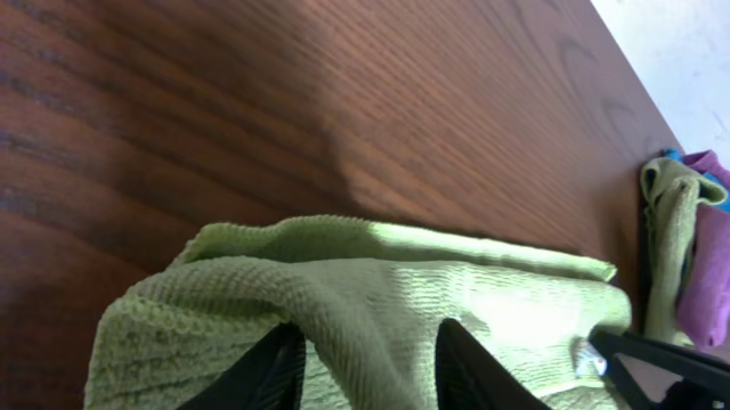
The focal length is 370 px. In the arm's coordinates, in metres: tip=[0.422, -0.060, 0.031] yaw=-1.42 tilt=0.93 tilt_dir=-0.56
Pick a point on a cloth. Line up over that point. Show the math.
Cloth: pixel (358, 278)
Going straight down, the gripper lands at: (364, 336)
Gap right in the image ≈ 0.018 m
Gap up in the image ≈ 0.014 m
Image right, in the arm's axes = (cos(yaw), sin(yaw)) = (cos(-1.42), sin(-1.42)) = (0.150, -0.989)
Image up, in the arm's axes = (-sin(yaw), cos(yaw)) = (0.989, 0.150)
Move = gap right * image right + gap up * image up = 0.018 * (0.150, -0.989) + 0.014 * (0.989, 0.150) = (0.017, -0.016) m
Goal = tip + move = (0.422, -0.060) + (0.017, -0.016) = (0.439, -0.076) m
Distance to move = sqrt(0.017^2 + (-0.016)^2) = 0.023 m
Lined up before moving (within 0.02 m)? 0.023 >= 0.02, so no
